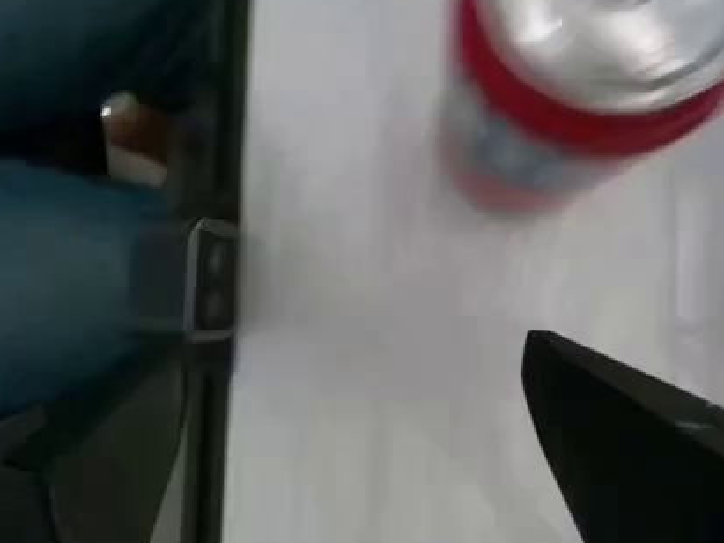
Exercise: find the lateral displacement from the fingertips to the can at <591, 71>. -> right: 4.5 cm
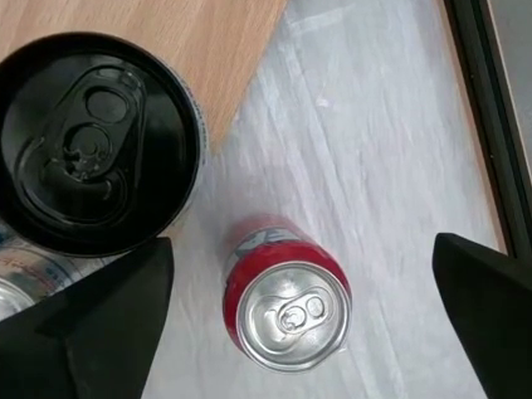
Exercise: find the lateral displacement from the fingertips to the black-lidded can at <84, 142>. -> left: 5.6 cm
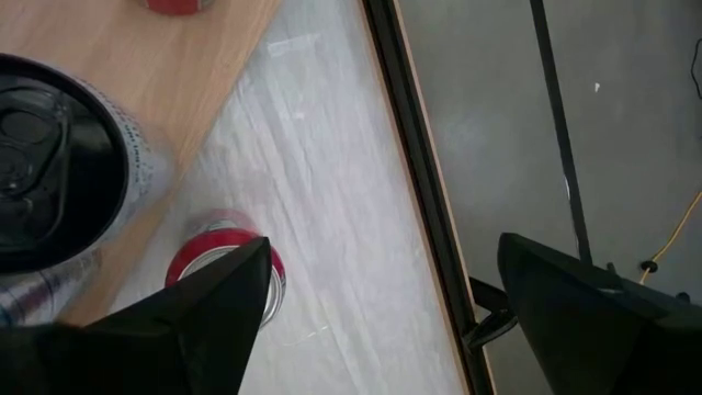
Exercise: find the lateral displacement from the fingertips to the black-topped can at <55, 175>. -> left: 8.9 cm
